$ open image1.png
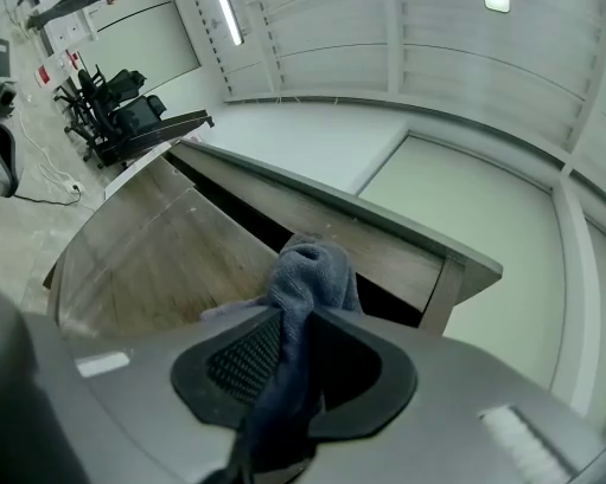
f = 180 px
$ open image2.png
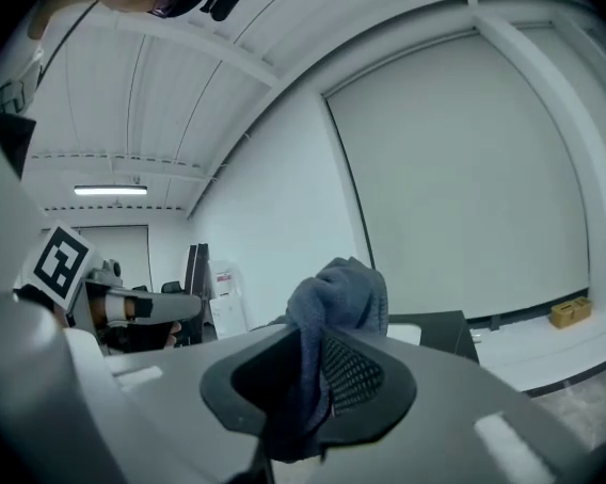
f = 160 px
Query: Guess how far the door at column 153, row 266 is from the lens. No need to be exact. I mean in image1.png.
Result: 7 inches
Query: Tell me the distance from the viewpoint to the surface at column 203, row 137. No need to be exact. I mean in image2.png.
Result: 66 inches
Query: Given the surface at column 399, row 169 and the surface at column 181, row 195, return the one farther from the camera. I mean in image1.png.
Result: the surface at column 399, row 169
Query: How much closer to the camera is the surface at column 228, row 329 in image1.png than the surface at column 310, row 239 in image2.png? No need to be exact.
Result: 42 inches
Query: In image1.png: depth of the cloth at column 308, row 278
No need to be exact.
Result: 4 inches
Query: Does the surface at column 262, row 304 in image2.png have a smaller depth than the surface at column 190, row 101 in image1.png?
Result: yep
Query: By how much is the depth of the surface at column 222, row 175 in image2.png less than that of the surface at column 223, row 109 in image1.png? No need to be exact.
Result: 30 inches
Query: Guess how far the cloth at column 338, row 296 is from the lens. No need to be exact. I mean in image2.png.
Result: 4 inches
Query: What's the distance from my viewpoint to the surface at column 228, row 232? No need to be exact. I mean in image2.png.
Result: 79 inches
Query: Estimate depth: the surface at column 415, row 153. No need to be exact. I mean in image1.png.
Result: 49 inches
